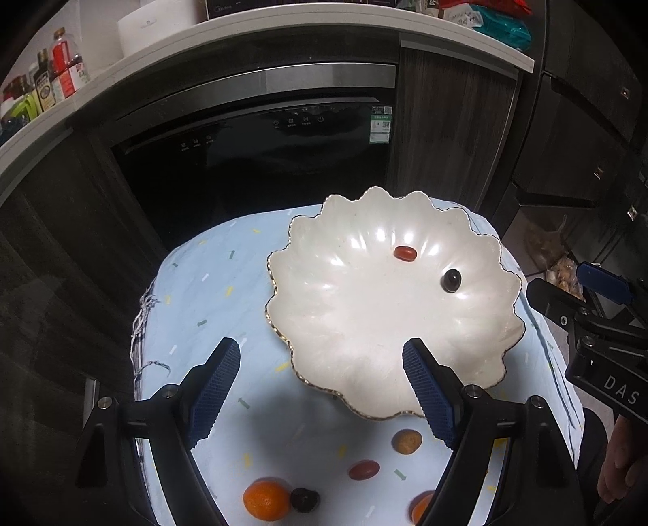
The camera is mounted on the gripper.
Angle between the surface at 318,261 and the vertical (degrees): 43°
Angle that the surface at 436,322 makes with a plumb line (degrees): 87°
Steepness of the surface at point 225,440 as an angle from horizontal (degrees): 0°
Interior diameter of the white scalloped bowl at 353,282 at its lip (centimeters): 26.5 cm
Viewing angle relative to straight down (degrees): 38°
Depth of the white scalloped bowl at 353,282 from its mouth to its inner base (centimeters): 5.9 cm
